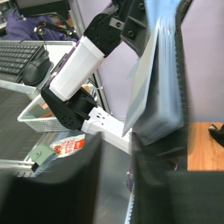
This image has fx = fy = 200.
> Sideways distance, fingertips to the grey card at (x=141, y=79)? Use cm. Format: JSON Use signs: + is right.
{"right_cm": 1.6}
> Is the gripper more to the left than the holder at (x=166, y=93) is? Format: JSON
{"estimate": true}
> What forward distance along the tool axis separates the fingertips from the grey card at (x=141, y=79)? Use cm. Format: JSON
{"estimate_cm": 0.8}
